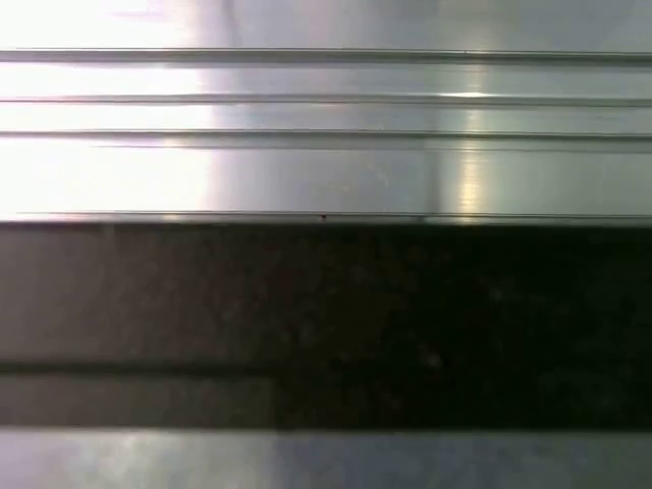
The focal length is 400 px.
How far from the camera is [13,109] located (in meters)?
0.195

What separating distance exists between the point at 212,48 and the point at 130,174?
0.237 feet

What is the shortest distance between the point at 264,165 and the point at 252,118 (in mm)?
24

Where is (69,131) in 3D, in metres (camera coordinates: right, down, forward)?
(-0.124, -0.057, 0.193)

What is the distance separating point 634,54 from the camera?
7.35 inches

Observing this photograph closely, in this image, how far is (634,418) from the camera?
17.3 cm

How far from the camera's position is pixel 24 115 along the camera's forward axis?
0.637 feet

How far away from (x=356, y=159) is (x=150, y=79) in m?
0.107

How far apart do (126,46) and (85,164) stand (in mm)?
61

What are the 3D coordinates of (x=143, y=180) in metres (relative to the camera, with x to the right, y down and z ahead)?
(-0.088, -0.033, 0.192)

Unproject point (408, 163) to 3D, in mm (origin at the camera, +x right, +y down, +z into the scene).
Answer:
(39, -40, 190)

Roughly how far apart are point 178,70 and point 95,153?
0.186 ft

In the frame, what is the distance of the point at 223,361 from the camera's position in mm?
177

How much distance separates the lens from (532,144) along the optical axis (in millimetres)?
188

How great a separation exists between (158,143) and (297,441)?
15.1 cm

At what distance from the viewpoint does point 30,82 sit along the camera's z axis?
194 millimetres

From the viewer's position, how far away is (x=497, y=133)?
0.619 ft

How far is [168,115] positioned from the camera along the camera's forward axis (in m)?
0.192
